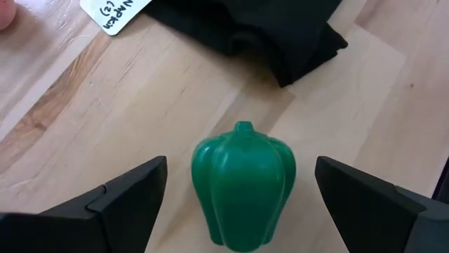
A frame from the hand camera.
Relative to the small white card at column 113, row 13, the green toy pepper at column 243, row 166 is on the right in the image.
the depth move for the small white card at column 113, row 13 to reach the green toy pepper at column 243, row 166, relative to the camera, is closer
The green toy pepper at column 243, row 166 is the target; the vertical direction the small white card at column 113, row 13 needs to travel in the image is down.
